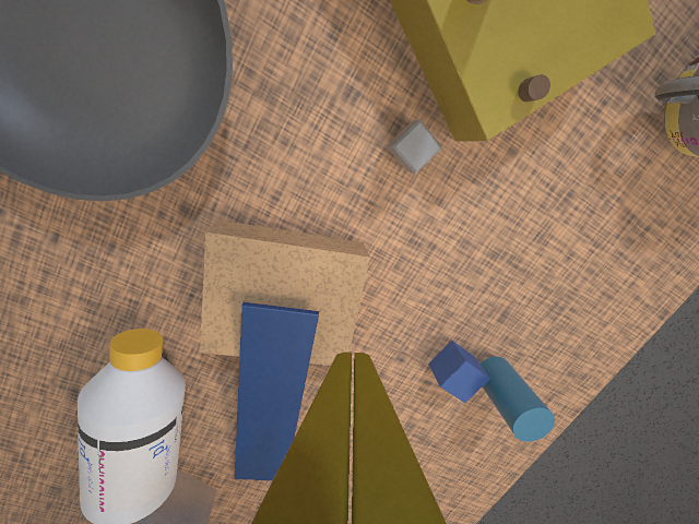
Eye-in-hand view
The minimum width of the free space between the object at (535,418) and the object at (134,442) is 24.1 centimeters.
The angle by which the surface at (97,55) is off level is 0 deg.
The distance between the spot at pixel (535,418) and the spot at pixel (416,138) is 21.6 centimeters.
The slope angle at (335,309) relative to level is 0 deg.
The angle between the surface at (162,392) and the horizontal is 69 deg.
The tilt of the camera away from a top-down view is 20 deg.
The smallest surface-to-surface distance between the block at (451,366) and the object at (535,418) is 1.0 centimeters.
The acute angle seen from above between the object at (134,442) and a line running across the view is 77 deg.
